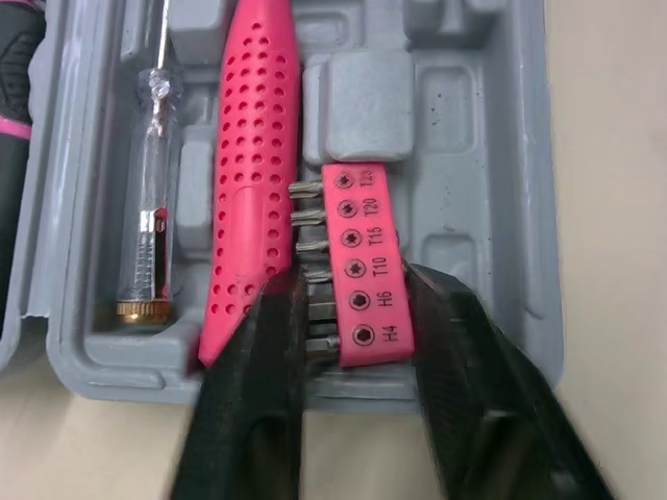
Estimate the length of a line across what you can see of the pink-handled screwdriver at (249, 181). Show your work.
Actual span ≈ 1.9 cm
Edges: (214, 179), (288, 185)
Span in pixels = √((288 − 214)² + (185 − 179)²) = 74 px
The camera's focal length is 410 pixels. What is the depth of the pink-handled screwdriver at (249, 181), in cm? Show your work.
Depth = focal length × actual span / span in pixels = 410 × 1.9 / 74 = 10.5 cm
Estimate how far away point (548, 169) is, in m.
0.09
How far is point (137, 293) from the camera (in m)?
0.10
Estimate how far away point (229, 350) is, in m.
0.07
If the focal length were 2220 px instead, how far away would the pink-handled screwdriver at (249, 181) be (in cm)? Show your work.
Depth = focal length × actual span / span in pixels = 2220 × 1.9 / 74 = 57.0 cm
